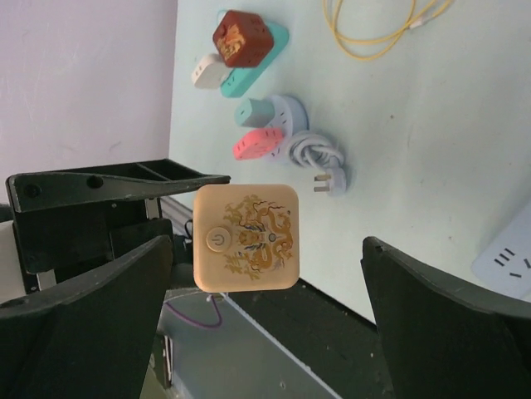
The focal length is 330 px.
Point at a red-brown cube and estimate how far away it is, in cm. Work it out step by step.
Position in the image: (241, 37)
Opposite edges: (227, 66), (258, 15)
Apparent size = sqrt((258 - 227)^2 + (66 - 15)^2) = 60 px
Physical size: about 8.2 cm
Depth = focal length * physical size / apparent size = 330 * 8.2 / 60 = 45.1 cm
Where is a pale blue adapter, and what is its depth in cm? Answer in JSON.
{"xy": [267, 112], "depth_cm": 45.9}
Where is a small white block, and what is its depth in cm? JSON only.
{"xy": [207, 71], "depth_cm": 49.5}
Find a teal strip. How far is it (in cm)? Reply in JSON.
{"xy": [241, 79], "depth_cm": 52.5}
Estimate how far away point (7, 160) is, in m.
0.641
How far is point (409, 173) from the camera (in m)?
0.355
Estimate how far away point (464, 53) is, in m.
0.304
